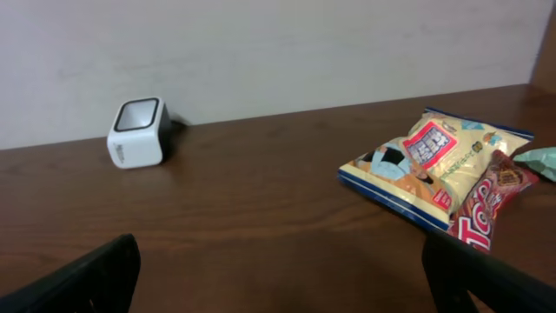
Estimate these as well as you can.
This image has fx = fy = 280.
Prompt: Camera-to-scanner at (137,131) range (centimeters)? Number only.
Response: 47.7

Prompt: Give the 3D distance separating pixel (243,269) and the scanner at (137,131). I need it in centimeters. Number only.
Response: 31.6

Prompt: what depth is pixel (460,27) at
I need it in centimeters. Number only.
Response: 55.7

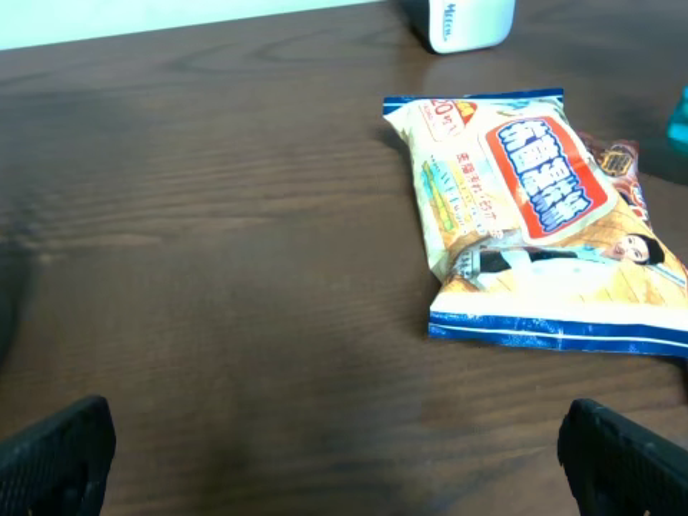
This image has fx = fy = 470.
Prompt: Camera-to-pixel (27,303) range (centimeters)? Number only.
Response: 26.9

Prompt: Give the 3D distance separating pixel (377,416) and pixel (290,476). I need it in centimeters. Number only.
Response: 4.8

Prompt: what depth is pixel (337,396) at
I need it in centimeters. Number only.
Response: 23.0

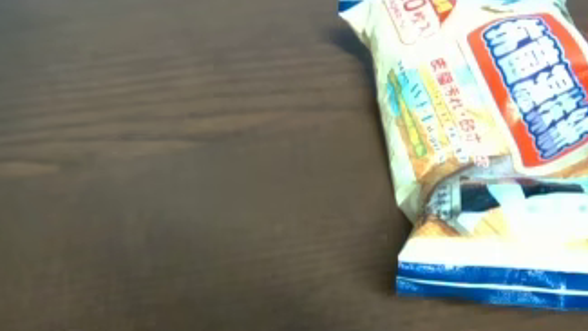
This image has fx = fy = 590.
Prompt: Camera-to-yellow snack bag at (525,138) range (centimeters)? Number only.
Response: 25.5

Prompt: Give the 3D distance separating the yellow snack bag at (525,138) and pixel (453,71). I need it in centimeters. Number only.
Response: 5.0

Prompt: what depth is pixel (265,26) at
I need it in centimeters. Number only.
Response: 38.9

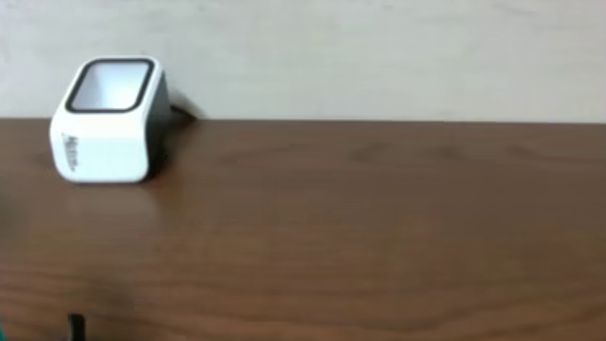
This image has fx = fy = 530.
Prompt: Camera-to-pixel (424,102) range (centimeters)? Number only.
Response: 59.4

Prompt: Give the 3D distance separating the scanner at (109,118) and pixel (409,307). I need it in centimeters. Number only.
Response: 31.0

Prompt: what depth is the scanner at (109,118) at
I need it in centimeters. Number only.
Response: 47.7

